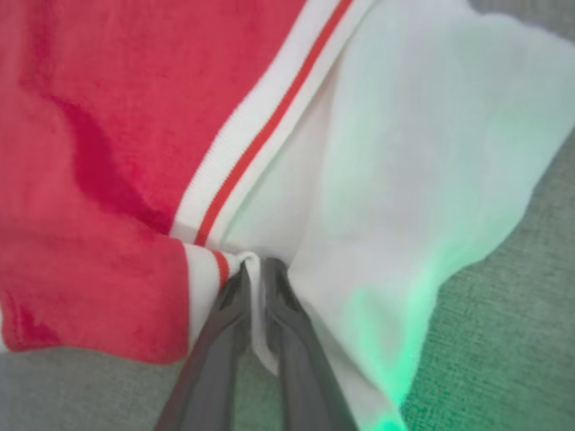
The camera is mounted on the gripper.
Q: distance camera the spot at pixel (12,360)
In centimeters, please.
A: Roughly 10.7 cm.
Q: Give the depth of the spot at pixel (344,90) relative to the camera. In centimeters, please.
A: Roughly 8.9 cm from the viewpoint.
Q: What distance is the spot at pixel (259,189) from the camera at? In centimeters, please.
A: It's 9.7 cm away.
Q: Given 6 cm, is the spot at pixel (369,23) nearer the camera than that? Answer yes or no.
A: No
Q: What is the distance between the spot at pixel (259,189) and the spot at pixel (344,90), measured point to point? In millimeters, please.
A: Roughly 39 mm.
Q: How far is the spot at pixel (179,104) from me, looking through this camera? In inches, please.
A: Around 3.9 in.
